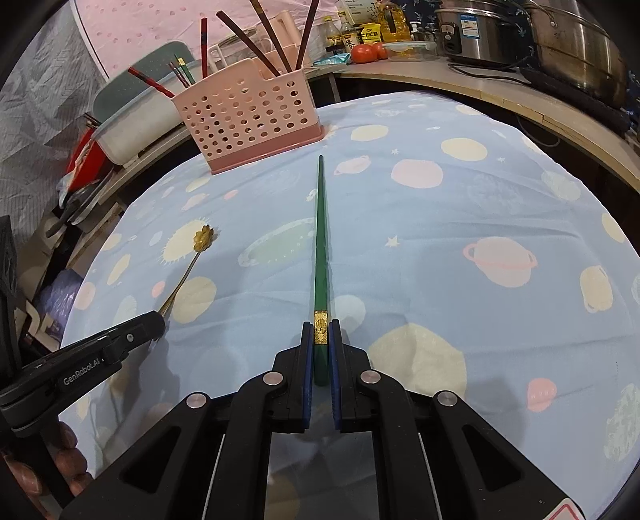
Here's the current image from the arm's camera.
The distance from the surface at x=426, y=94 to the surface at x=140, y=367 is 58.6 centimetres.
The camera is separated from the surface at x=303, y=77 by 24.0 centimetres.
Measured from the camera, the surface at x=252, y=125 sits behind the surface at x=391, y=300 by 15.1 centimetres.
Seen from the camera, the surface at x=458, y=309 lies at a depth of 11.5 centimetres.
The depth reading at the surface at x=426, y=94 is 36.3 centimetres.
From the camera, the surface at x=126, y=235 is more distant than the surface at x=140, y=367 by 17.2 centimetres.
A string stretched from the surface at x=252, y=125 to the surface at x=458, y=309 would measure 31.7 centimetres.
